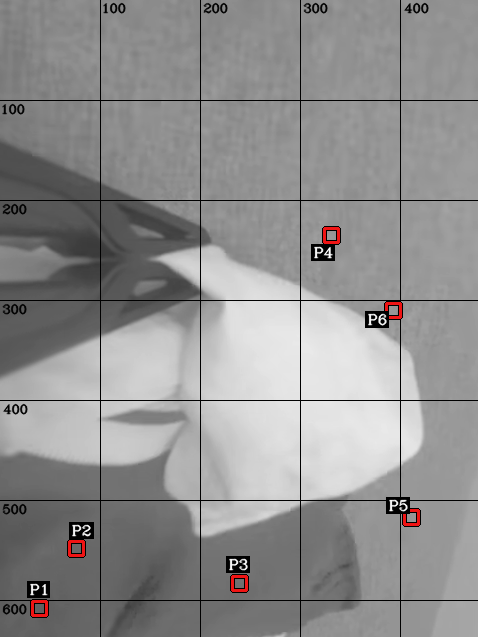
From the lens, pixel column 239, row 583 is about 20.5 centimetres away.
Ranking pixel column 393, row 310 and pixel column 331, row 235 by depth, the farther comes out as pixel column 393, row 310.
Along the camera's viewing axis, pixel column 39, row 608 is 15.4 centimetres out.
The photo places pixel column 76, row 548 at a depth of 15.9 centimetres.
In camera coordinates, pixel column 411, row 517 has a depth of 29.8 centimetres.
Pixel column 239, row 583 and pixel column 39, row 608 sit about 8.2 centimetres from each other.
